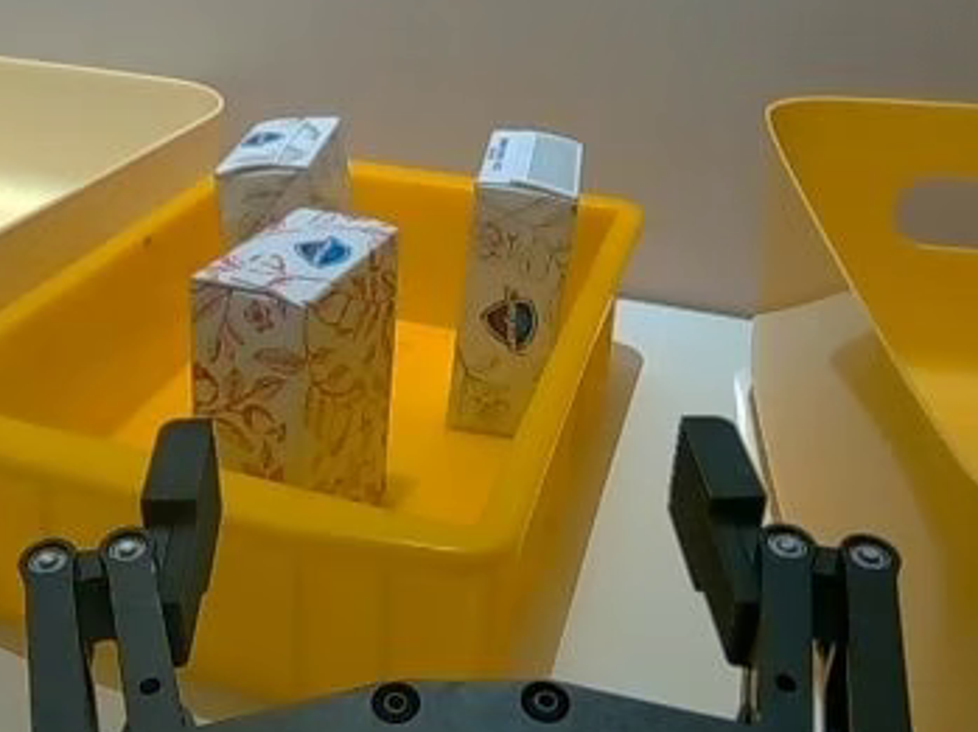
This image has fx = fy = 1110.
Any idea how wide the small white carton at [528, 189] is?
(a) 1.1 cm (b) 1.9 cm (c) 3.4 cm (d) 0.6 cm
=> (c) 3.4 cm
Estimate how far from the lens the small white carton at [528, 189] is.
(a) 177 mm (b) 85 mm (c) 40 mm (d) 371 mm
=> (d) 371 mm
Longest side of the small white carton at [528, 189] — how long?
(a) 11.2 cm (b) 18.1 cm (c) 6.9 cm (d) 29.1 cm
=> (a) 11.2 cm
